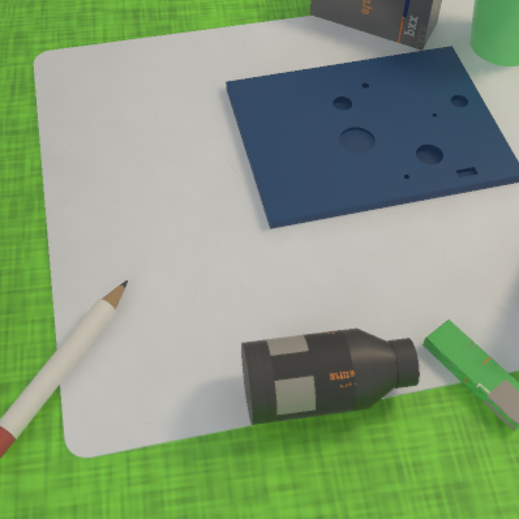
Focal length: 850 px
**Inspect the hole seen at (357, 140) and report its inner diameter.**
Around 2.8 centimeters.

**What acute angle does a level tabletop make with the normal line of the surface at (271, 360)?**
Around 88°.

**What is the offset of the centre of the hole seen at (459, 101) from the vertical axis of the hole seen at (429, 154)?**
Around 6.8 centimeters.

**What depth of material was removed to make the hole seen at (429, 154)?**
Around 0.7 centimeters.

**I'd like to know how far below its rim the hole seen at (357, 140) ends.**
Around 0.3 centimeters.

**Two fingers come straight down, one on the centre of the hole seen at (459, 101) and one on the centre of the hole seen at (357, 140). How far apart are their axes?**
Around 9.9 centimeters.

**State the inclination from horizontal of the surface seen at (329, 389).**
Around 49°.

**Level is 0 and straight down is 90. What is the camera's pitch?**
Around 55°.

